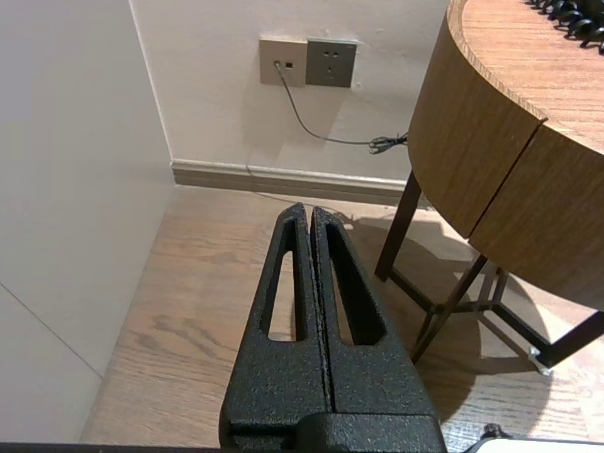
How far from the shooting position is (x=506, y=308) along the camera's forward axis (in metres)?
0.850

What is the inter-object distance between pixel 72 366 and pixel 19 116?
428 millimetres

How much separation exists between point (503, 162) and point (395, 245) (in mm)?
495

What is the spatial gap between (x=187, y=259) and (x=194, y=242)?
0.053m

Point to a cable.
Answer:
(309, 132)

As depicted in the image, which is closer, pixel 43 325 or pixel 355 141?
pixel 43 325

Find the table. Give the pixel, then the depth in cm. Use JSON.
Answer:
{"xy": [532, 183], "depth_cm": 34.7}

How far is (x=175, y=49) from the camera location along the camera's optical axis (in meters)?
0.854

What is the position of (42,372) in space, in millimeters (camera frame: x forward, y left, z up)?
(562, 373, -209)

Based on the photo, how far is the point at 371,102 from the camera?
35.07 inches

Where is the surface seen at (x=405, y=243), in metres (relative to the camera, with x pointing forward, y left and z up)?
(1.047, -0.257, -0.041)

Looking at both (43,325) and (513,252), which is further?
(43,325)

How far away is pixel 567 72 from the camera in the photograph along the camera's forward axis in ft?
1.215

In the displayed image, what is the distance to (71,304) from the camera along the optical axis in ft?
2.032

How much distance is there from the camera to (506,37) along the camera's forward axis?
0.389m

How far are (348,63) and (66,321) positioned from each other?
68.7cm

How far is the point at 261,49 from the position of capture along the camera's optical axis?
0.815 m

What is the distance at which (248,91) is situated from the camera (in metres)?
0.903

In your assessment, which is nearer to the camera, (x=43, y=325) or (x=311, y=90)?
(x=43, y=325)
